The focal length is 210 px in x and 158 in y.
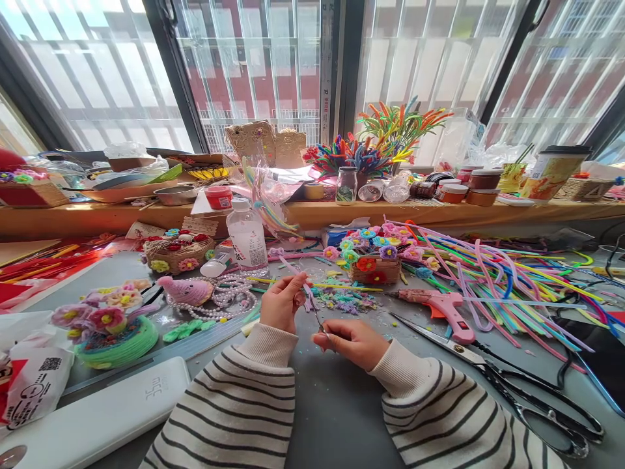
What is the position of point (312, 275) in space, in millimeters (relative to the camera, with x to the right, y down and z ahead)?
(1, 122, 461)

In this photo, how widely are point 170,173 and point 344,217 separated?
0.551 metres

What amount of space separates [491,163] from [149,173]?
4.465 feet

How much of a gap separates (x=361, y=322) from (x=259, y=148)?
1100 millimetres

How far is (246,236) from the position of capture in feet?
1.238

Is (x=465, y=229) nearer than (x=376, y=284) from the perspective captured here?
No

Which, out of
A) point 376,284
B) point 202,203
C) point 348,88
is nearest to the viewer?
point 376,284

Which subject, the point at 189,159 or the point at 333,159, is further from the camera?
the point at 189,159

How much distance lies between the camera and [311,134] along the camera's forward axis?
1025 millimetres

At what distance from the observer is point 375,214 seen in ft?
1.814

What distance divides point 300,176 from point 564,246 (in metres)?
0.900

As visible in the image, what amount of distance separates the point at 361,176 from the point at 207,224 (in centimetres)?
47.4

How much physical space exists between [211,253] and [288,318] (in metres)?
0.309

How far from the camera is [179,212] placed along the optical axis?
57.0 cm

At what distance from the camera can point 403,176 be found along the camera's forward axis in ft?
2.500

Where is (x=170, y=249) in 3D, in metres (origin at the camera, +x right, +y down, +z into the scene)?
(-0.291, 0.040, 0.427)

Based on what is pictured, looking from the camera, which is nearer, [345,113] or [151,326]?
[151,326]

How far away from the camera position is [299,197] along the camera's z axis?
59.2 centimetres

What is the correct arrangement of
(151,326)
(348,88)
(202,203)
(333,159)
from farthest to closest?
(348,88) > (333,159) > (202,203) > (151,326)

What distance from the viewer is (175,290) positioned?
0.336 meters

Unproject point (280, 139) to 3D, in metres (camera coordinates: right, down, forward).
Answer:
(-0.156, -0.623, 1.011)

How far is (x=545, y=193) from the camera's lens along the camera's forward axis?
20.90 inches

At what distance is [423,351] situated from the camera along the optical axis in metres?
0.288
